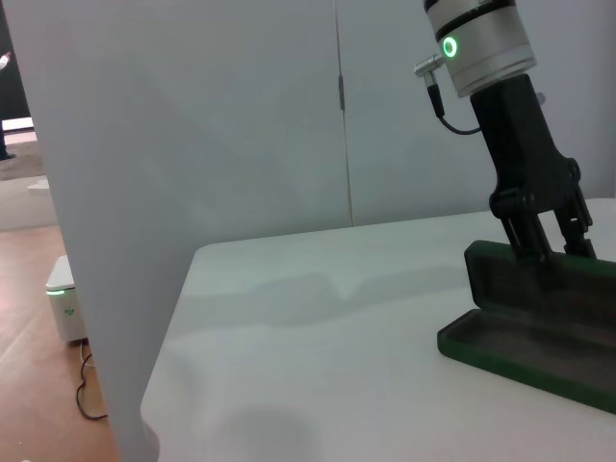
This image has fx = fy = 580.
the spot at (185, 302) camera range (m)	0.61
distance between the spot at (185, 302) and the case at (529, 328) (m)	0.34
distance from camera to the case at (529, 328) (m)	0.50
